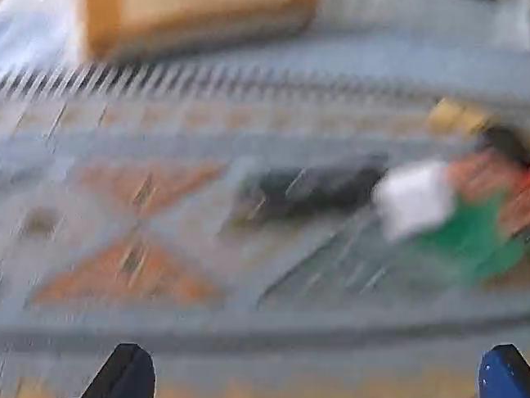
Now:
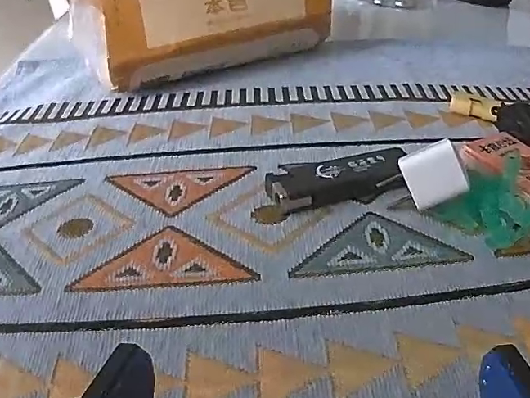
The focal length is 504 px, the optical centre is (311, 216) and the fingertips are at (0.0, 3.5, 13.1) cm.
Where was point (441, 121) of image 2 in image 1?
[424, 129]
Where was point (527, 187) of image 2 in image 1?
[508, 220]
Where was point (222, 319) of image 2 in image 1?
[191, 342]
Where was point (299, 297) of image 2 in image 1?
[270, 322]
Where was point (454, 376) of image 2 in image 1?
out of view
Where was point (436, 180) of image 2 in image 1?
[417, 209]
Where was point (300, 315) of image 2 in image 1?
[269, 343]
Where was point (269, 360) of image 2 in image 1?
[237, 391]
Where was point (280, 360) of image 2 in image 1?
[248, 392]
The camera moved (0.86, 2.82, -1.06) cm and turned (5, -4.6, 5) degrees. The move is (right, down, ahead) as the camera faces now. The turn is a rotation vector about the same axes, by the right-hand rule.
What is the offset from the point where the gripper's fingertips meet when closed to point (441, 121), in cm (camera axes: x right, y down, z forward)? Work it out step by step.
Same point in image 1: (424, 129)
Lens distortion: small
Without the rotation = (424, 129) rotated by (-5, 4.6, -5) degrees = (459, 161)
Parallax in y = 161 - 121 = 40 px
Pixels from centre = 161 - 216 = -55 px
Depth = (focal length · move down - pixels from centre · move ahead) / parallax = (504 · 2.82 - (-55) · (-1.06)) / 40 = (1421.28 - 58.3) / 40 = 1362.98 / 40 = 34.1 cm
Right of the camera ≈ 9.0 cm
Down from the camera ≈ -6.6 cm
Offset = (right, down, depth) - fingertips = (9.0, -6.6, 34.1) - (0.0, 3.5, 13.1) = (9.0, -10.1, 21.0) cm
Between the fingers? no
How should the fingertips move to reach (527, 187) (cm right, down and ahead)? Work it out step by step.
Same point in image 1: (508, 220)
Lens distortion: large, but it has little effect on this depth
Without the rotation = (508, 220) rotated by (-5, 4.6, -5) degrees = (558, 245)
Parallax in y = 245 - 187 = 58 px
Pixels from centre = 245 - 216 = 29 px
Depth = (focal length · move down - pixels from centre · move ahead) / parallax = (504 · 2.82 - 29 · (-1.06)) / 58 = (1421.28 - (-30.74)) / 58 = 1452.02 / 58 = 25.0 cm
Right of the camera ≈ 11.4 cm
Down from the camera ≈ -1.5 cm
Offset = (right, down, depth) - fingertips = (11.4, -1.5, 25.0) - (0.0, 3.5, 13.1) = (11.4, -5.0, 11.9) cm
Between the fingers? no
